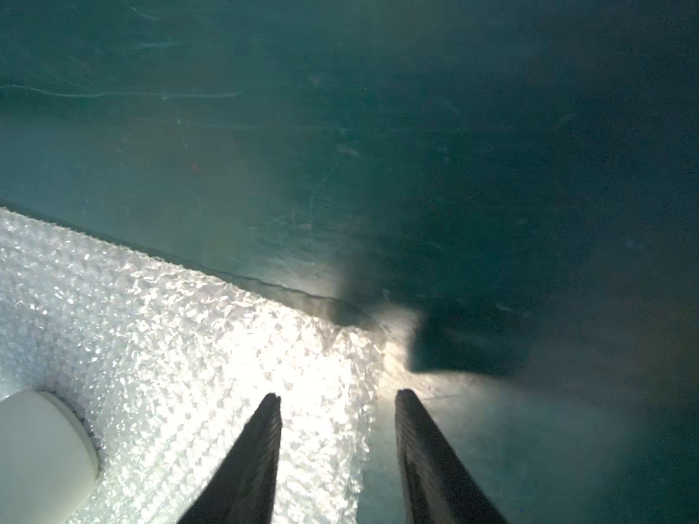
**Question:** How far off is pixel <6, 349> from whoever took this picture in mm? Answer in a sentence.
**Answer:** It's roughly 186 mm from the lens.

**Question:** Tell me the distance from the viewpoint to pixel <216, 173>. (Unit: mm) Answer in a sentence.
**Answer:** It's roughly 105 mm from the lens.

**Question:** am i right that pixel <49, 368> is further from camera than pixel <222, 191>
**Answer:** yep

**Question:** Guess how far pixel <145, 58> is from the lens. (Unit: mm) Answer in a sentence.
**Answer:** I'd estimate 100 mm.

**Question:** Which is more close to camera, pixel <110, 425> or pixel <578, 338>? Answer in a sentence.
**Answer:** Pixel <578, 338> sits closer.

